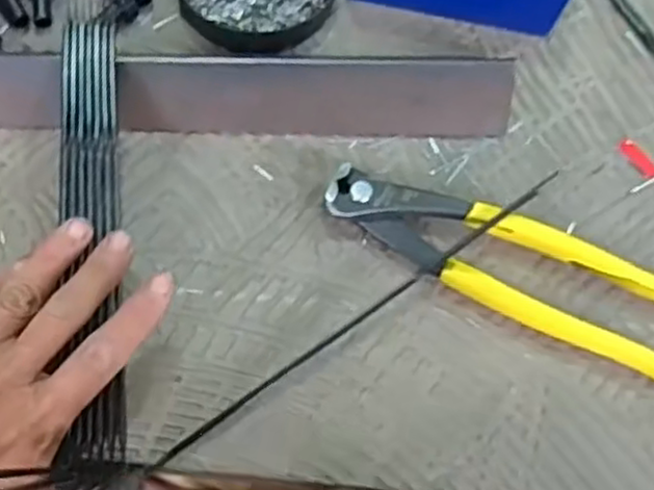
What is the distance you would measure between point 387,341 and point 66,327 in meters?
0.140

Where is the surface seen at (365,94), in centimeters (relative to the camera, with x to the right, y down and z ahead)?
(1.6, -7.4, 38.0)

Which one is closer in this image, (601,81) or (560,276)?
(560,276)

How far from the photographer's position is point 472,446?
318 millimetres

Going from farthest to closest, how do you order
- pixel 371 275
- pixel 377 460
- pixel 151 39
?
1. pixel 151 39
2. pixel 371 275
3. pixel 377 460

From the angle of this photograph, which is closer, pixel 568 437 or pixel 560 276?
pixel 568 437

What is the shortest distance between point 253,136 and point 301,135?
0.024 metres

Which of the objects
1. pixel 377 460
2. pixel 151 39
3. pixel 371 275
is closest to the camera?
pixel 377 460

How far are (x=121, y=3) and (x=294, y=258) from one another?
0.167 m

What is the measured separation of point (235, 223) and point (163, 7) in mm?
143

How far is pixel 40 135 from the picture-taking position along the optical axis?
1.176 ft

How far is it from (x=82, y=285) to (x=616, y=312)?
9.24 inches

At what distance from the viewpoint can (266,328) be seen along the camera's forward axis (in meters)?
0.330

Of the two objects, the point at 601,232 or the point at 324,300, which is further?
the point at 601,232

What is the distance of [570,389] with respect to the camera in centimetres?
33.8

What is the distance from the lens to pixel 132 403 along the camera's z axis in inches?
11.92

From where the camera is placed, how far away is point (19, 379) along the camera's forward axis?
27.1 centimetres

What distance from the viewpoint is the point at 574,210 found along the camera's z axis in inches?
14.82

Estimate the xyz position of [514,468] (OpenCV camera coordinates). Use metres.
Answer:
(0.073, 0.091, 0.318)

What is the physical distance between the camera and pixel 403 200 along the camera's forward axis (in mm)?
355

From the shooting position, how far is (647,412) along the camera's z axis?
0.337m

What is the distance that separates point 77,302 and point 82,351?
0.081 feet

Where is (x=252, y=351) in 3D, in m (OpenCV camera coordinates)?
(-0.034, 0.047, 0.323)
